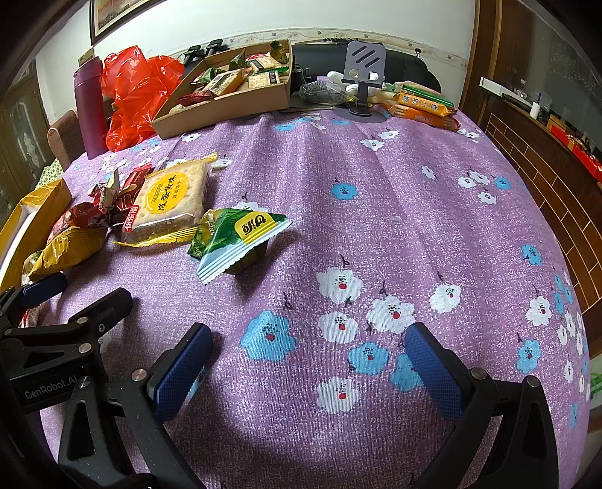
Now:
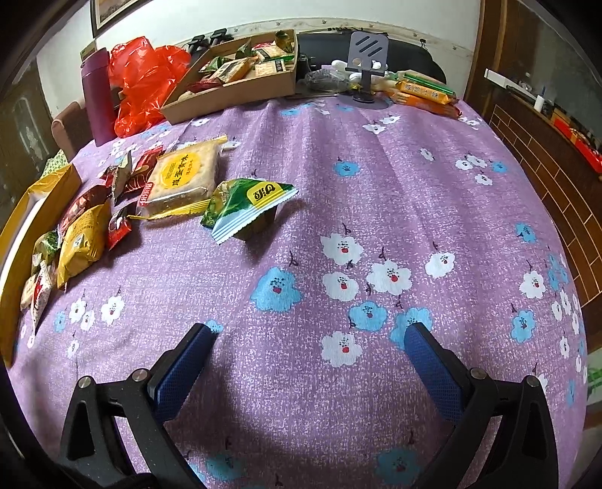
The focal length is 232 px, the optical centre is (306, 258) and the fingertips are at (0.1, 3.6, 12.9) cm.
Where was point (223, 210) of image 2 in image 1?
[209, 244]
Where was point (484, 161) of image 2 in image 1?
[487, 177]
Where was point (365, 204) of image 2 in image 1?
[364, 231]
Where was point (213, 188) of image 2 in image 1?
[200, 215]
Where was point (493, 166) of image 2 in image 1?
[496, 182]
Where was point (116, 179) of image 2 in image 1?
[102, 198]
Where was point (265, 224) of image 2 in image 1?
[255, 258]
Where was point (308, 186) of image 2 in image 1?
[303, 214]
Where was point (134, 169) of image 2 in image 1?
[122, 188]
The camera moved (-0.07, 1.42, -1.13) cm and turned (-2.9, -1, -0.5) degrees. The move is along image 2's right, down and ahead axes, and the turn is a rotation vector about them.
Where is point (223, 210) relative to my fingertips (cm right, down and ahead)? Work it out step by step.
In image 1: (209, 244)
Lens distortion: too large to triangulate
Depth by eye ≈ 11.9 cm
Right of the camera ≈ -4.6 cm
Down from the camera ≈ -2.7 cm
From the fingertips = (right, down, depth) - fingertips = (-4.6, -2.7, 11.9) - (0.1, 3.6, 12.9) = (-4.7, -6.3, -1.0) cm
Between the fingers? no
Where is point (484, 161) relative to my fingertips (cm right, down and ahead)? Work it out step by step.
In image 1: (487, 177)
Lens distortion: too large to triangulate
Depth by eye ≈ 19.0 cm
Right of the camera ≈ 20.4 cm
Down from the camera ≈ -11.2 cm
From the fingertips = (right, down, depth) - fingertips = (20.4, -11.2, 19.0) - (0.1, 3.6, 12.9) = (20.3, -14.8, 6.1) cm
Between the fingers? no
